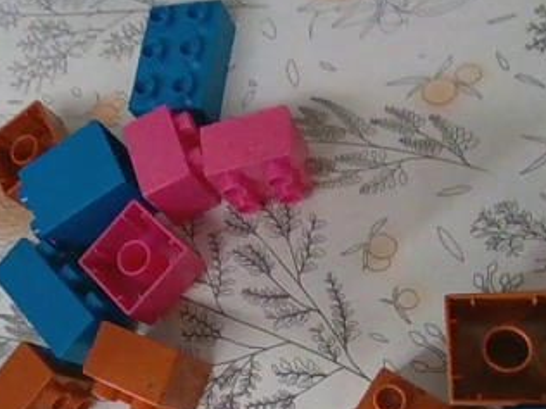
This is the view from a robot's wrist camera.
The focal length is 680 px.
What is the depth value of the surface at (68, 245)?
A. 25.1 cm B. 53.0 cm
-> A
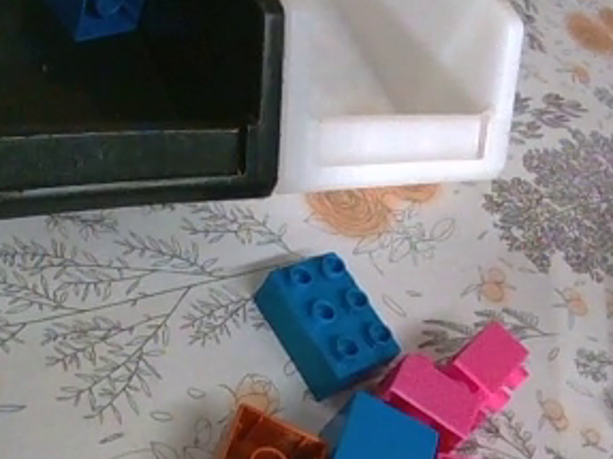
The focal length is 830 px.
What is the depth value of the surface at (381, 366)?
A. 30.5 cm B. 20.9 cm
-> A
